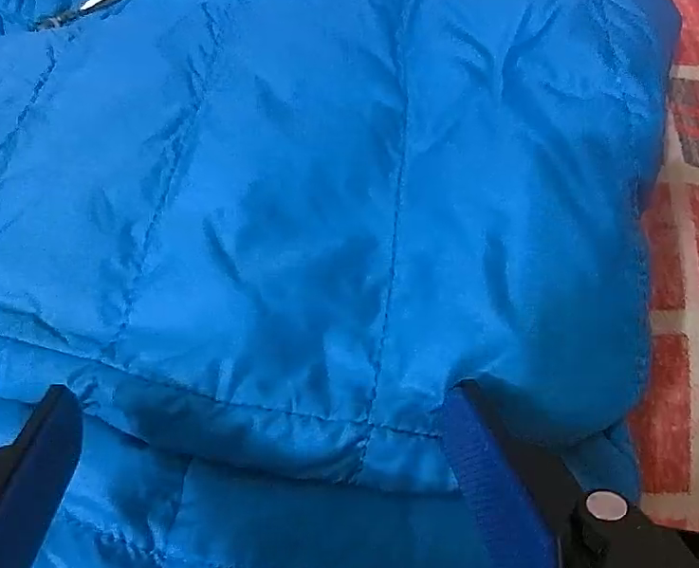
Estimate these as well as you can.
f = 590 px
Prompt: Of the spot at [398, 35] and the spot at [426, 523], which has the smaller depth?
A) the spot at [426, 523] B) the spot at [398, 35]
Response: A

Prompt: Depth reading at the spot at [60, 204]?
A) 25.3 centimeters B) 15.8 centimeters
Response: B

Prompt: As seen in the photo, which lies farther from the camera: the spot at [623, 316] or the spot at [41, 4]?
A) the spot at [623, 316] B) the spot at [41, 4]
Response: B

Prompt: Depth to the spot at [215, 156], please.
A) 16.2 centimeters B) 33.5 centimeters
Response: A

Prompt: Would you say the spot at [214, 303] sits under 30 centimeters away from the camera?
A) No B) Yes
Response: B

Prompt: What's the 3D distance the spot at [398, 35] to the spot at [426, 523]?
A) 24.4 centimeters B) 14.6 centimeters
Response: B

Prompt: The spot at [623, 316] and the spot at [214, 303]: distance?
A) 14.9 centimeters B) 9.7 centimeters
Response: B

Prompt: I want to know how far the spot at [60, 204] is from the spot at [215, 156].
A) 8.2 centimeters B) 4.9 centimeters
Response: B

